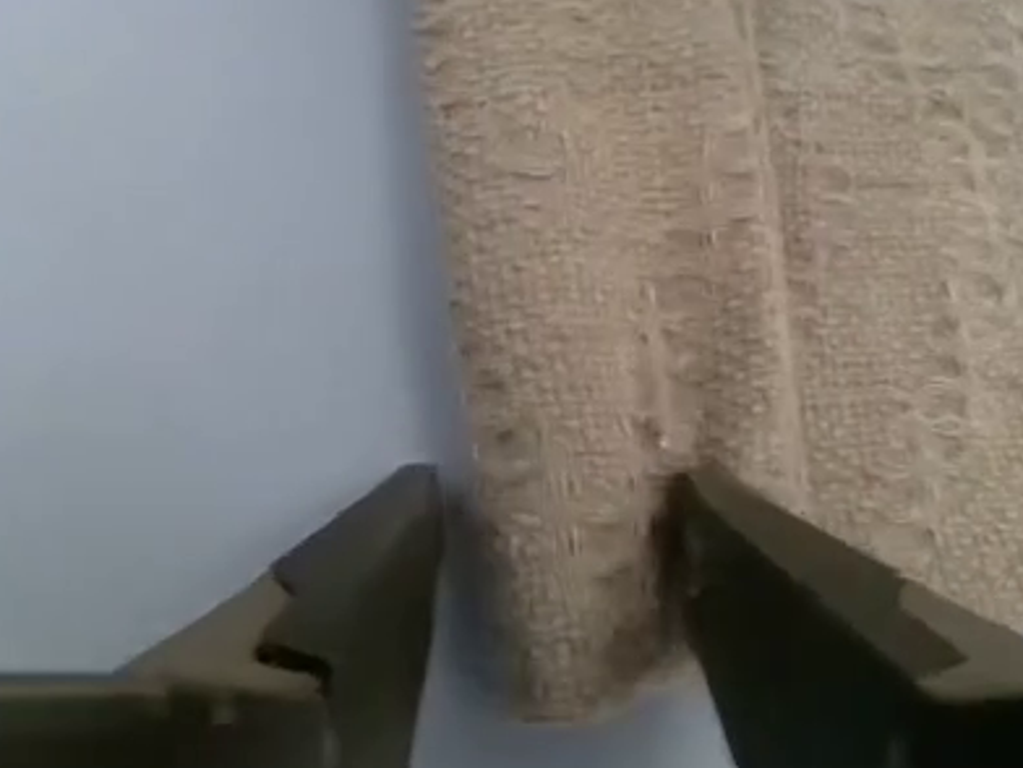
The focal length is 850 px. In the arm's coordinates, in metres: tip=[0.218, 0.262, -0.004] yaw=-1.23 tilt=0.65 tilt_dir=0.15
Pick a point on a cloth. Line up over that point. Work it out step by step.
Cloth: pixel (870, 152)
Where the gripper would land: (551, 505)
Gap right in the picture ~ 0.049 m
Gap up in the picture ~ 0.053 m
Picture right, in the arm's axes = (cos(yaw), sin(yaw)) = (cos(-1.23), sin(-1.23)) = (0.334, -0.942)
Picture up, in the arm's axes = (-sin(yaw), cos(yaw)) = (0.942, 0.334)
Move = gap right * picture right + gap up * picture up = 0.049 * (0.334, -0.942) + 0.053 * (0.942, 0.334) = (0.066, -0.028) m
Target = tip + move = (0.218, 0.262) + (0.066, -0.028) = (0.284, 0.234) m
Distance to move = sqrt(0.066**2 + (-0.028)**2) = 0.072 m
Lined up before moving (within 0.02 m)? 0.072 >= 0.02, so no
